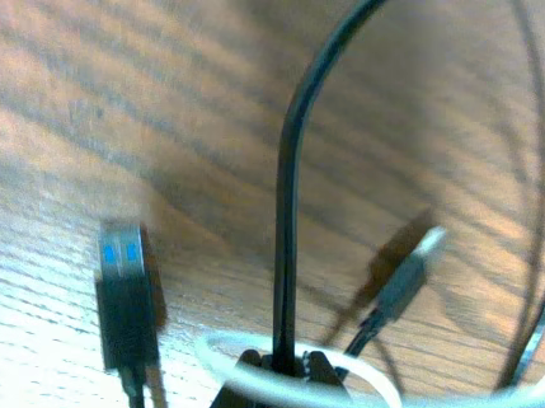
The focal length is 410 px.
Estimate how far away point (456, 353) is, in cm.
15.5
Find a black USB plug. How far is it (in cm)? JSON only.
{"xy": [123, 284], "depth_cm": 12.1}
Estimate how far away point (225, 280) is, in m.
0.132
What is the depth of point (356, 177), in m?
0.141
